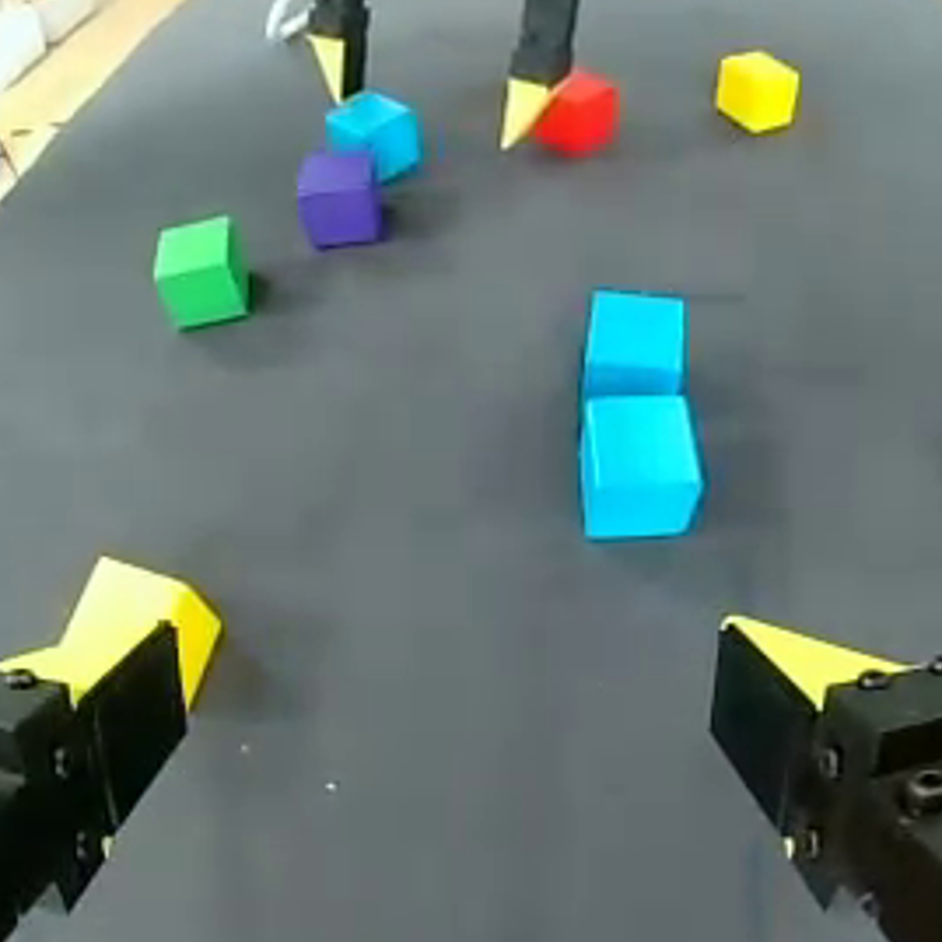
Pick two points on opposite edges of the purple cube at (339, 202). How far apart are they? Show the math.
Actual span ~ 3.9 cm
Opposite edges: (339, 152), (339, 243)
Span in pixels = 243 - 152 = 91 px
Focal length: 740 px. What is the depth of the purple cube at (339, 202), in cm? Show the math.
Distance from the camera = focal length * actual span / span in pixels = 740 * 3.9 / 91 = 31.7 cm
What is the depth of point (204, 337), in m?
0.278
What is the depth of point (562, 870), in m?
0.151
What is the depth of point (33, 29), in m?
2.446
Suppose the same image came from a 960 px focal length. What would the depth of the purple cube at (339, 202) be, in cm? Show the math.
Distance from the camera = focal length * actual span / span in pixels = 960 * 3.9 / 91 = 41.1 cm
